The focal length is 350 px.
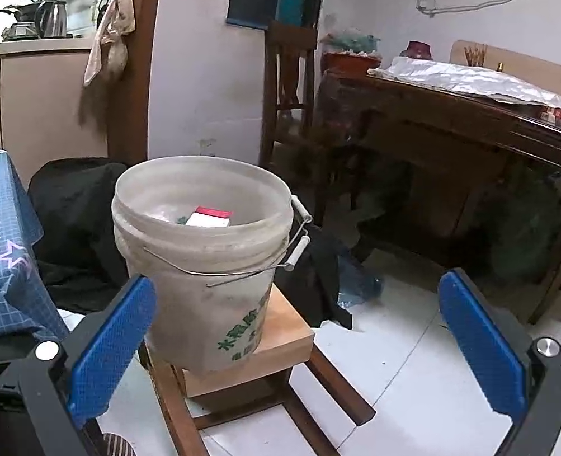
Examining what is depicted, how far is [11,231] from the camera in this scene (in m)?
0.358

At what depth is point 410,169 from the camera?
114.3 cm

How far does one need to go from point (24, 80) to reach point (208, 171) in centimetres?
105.0

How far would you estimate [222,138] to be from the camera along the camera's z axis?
1.517 m

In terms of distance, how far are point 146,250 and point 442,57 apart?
1.817m

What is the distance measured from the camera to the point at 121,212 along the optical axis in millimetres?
373

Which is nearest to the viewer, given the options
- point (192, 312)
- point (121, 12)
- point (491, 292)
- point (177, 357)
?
point (192, 312)

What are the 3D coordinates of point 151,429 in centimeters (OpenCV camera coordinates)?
(-29.4, 46.6, 64.1)

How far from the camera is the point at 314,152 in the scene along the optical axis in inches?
57.53

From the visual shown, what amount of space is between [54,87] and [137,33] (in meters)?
0.418

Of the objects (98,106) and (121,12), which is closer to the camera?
(121,12)

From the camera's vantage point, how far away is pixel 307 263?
3.368 ft

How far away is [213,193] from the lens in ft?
1.857

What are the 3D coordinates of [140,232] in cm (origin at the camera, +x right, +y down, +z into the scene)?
(-15.5, 0.8, 35.7)

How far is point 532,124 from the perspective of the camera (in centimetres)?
51.5

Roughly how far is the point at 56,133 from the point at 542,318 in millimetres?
2095

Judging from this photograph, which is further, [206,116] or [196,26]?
[206,116]

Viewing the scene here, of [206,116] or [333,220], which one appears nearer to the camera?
[206,116]

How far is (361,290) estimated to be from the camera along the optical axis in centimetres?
114.0

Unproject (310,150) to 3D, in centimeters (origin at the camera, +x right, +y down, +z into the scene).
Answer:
(13.2, -33.9, 146.9)

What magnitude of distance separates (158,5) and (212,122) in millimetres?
577

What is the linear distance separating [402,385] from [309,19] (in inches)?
78.98

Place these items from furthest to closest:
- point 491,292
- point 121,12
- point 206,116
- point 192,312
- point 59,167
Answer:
1. point 206,116
2. point 491,292
3. point 59,167
4. point 121,12
5. point 192,312
